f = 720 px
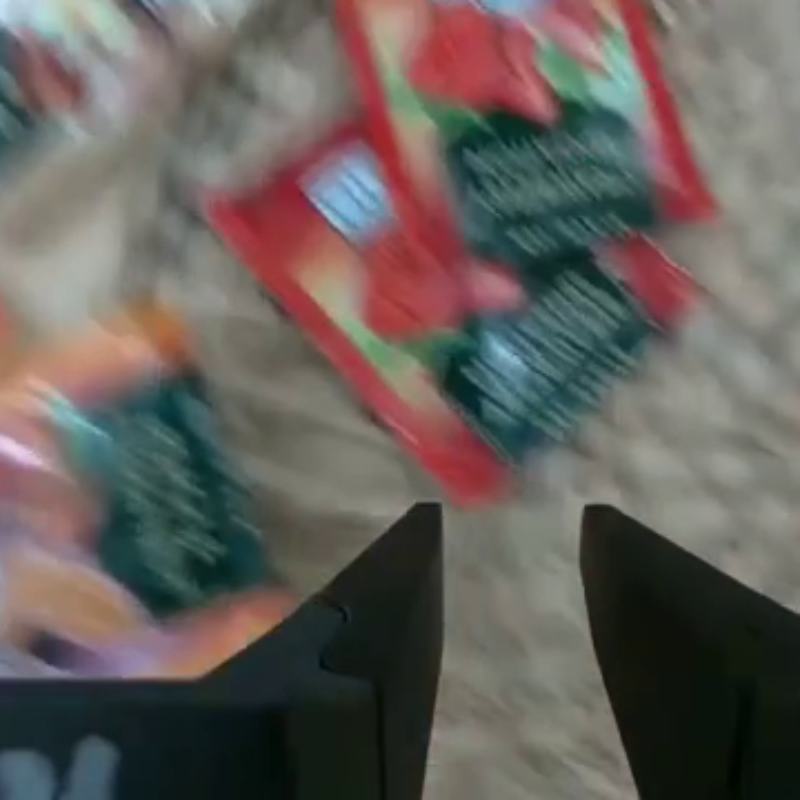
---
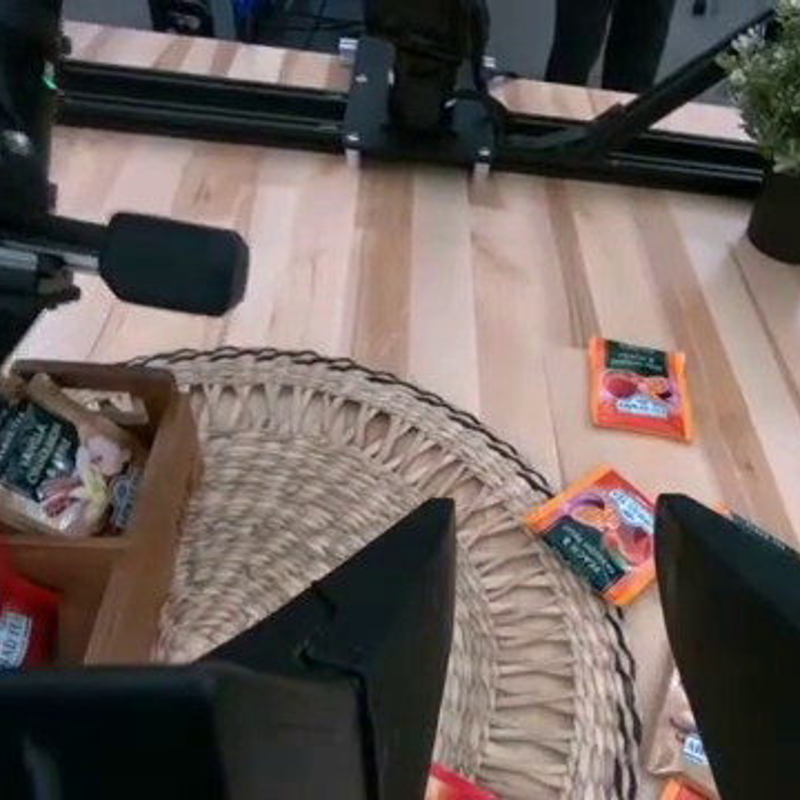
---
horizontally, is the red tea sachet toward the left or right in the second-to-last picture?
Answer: right
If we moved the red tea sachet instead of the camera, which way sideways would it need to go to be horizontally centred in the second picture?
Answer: left
